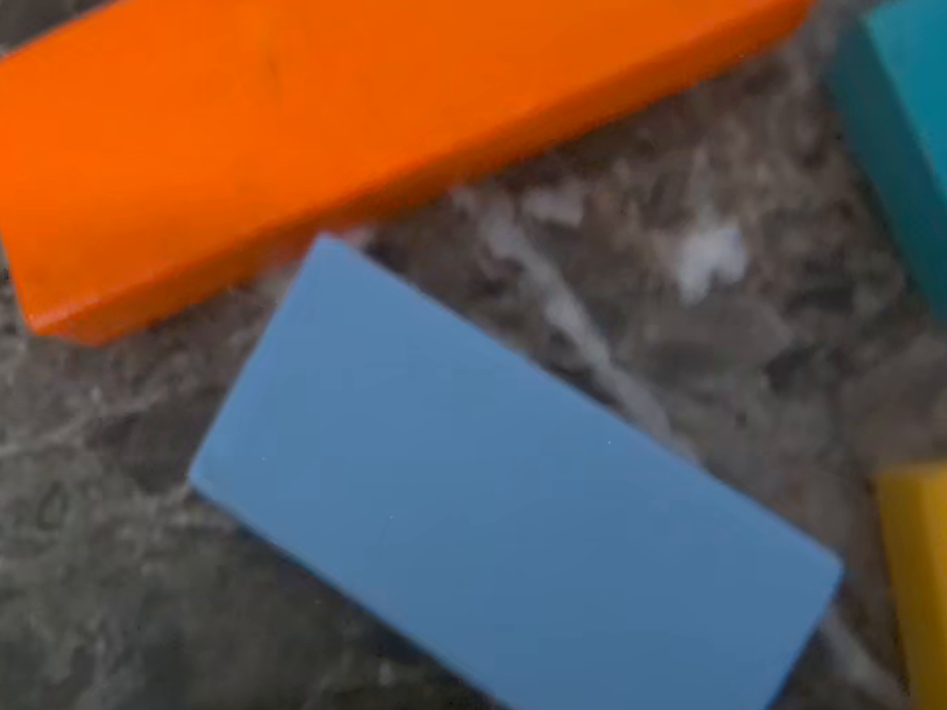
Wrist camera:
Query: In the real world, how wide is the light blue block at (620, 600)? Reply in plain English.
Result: Looks like 0.028 m.
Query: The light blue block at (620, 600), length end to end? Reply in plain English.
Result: Approximately 0.060 m.
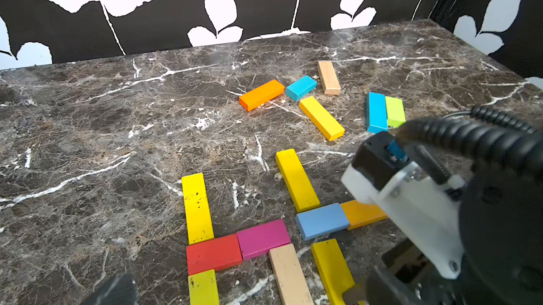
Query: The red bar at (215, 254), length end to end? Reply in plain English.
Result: Approximately 0.059 m.
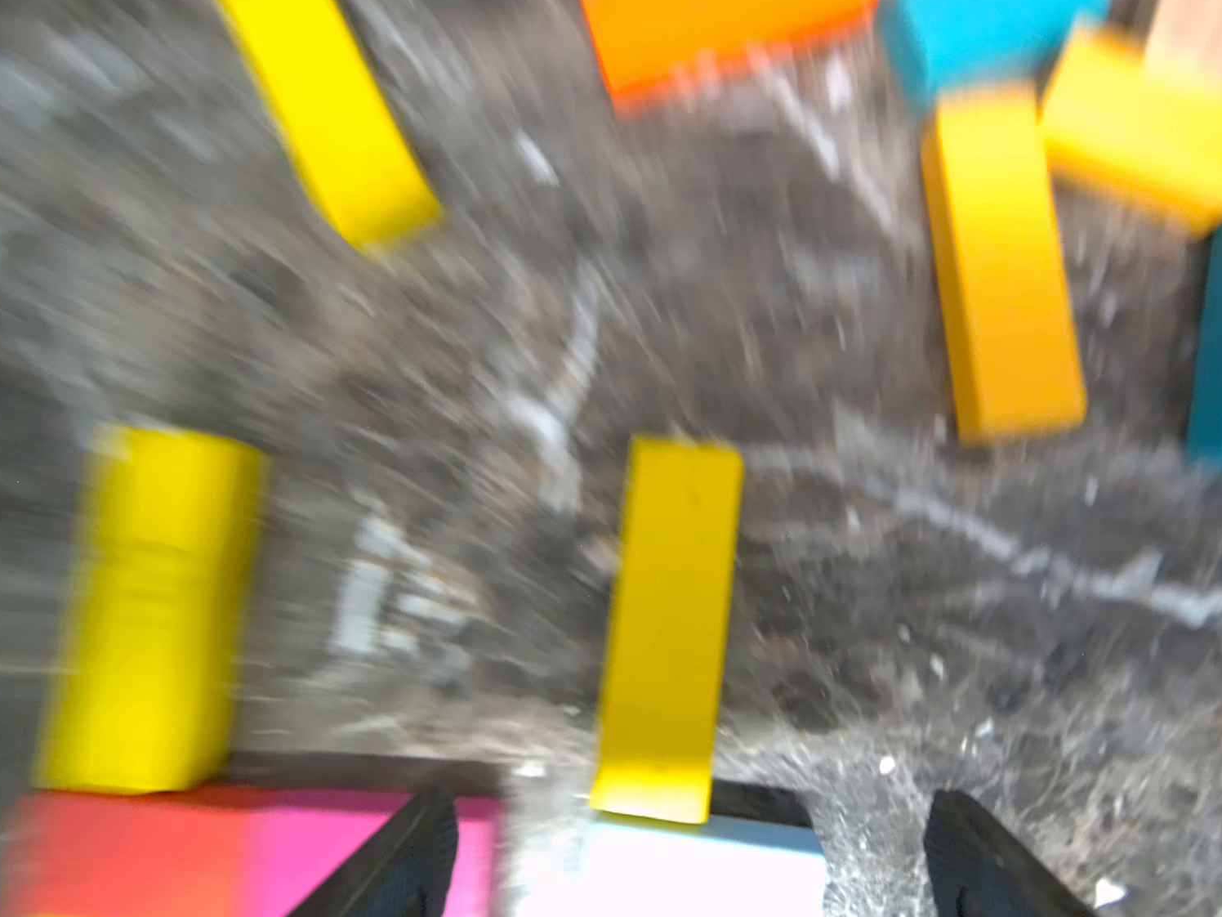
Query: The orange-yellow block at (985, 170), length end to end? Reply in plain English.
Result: Approximately 0.096 m.
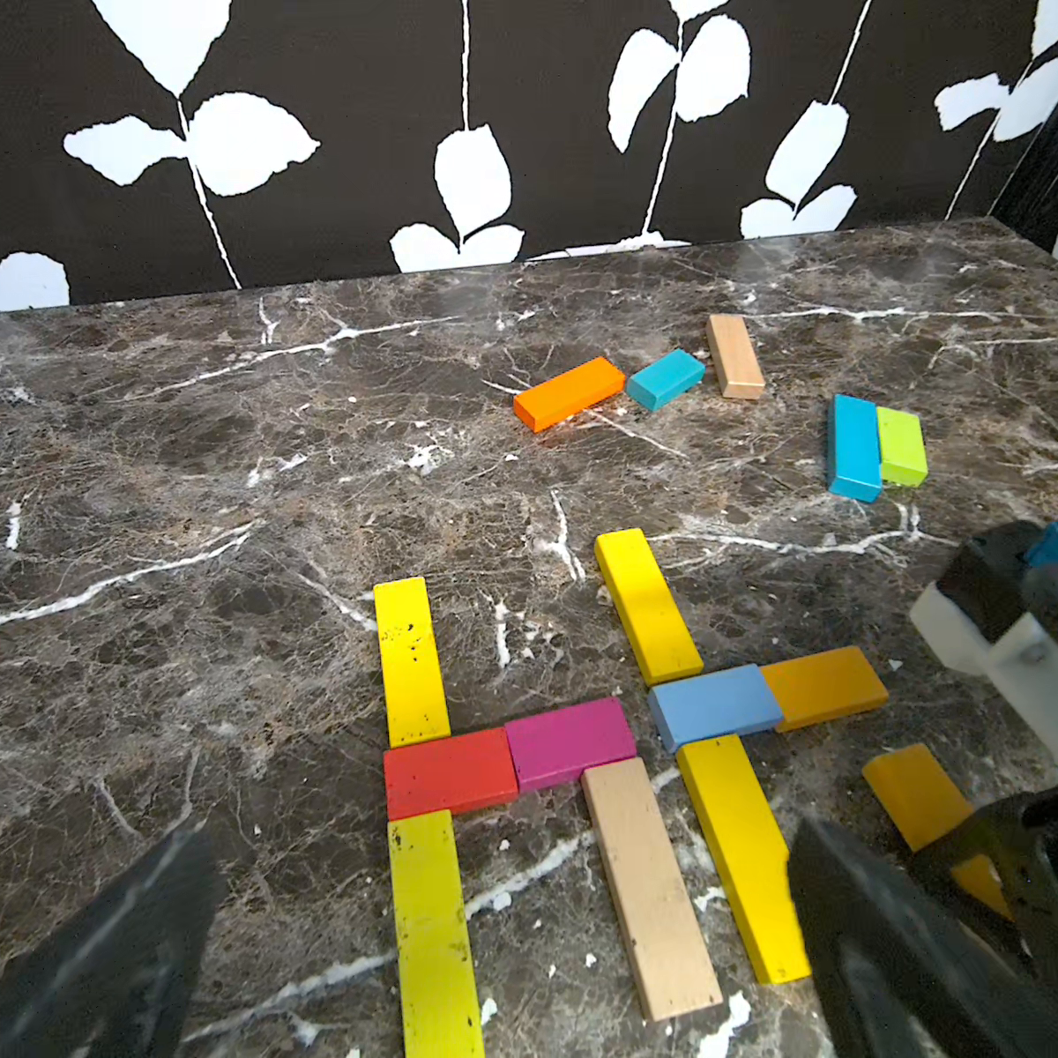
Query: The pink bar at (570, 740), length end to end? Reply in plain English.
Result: Approximately 0.059 m.
